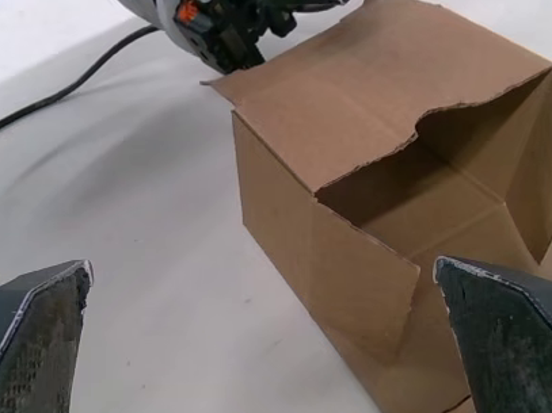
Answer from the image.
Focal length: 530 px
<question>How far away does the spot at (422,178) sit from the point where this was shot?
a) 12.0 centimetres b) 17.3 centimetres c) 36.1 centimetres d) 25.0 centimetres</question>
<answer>d) 25.0 centimetres</answer>
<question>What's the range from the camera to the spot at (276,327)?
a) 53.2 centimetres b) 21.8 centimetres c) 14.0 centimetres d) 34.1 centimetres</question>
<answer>b) 21.8 centimetres</answer>
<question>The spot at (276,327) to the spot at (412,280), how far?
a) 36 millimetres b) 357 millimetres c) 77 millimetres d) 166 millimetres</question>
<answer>c) 77 millimetres</answer>
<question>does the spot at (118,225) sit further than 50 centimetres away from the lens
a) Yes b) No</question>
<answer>b) No</answer>
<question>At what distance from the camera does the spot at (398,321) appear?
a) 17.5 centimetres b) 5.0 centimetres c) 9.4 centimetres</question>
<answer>a) 17.5 centimetres</answer>
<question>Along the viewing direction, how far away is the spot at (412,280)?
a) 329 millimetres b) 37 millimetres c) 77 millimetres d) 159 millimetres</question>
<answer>d) 159 millimetres</answer>
